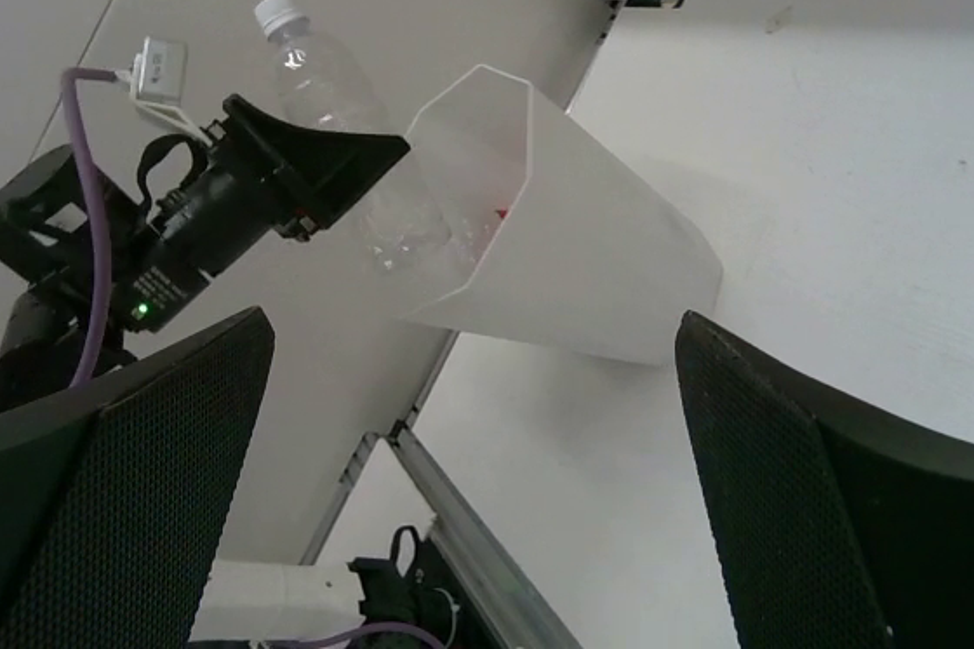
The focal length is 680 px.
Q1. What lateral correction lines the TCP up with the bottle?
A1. Left 0.125 meters.

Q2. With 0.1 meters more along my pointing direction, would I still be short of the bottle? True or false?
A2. True.

